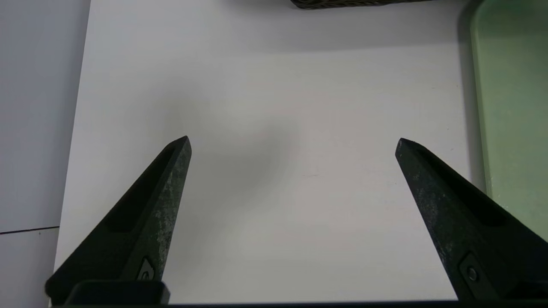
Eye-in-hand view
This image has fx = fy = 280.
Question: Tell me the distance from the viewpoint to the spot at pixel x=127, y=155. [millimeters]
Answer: 303

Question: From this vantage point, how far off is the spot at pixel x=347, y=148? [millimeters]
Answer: 266

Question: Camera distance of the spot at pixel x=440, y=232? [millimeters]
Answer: 91

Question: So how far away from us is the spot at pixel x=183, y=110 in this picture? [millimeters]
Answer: 301

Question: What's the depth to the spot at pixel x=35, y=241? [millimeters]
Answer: 291

